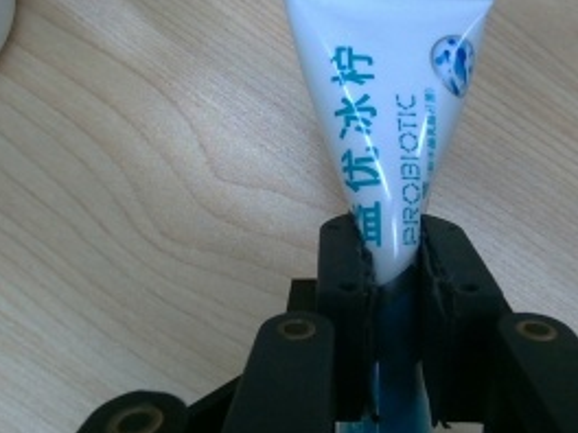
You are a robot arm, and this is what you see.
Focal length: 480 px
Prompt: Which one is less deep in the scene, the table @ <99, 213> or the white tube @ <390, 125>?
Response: The white tube

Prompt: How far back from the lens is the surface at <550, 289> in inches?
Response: Around 5.5 inches

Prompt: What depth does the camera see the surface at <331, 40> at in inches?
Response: Around 3.5 inches

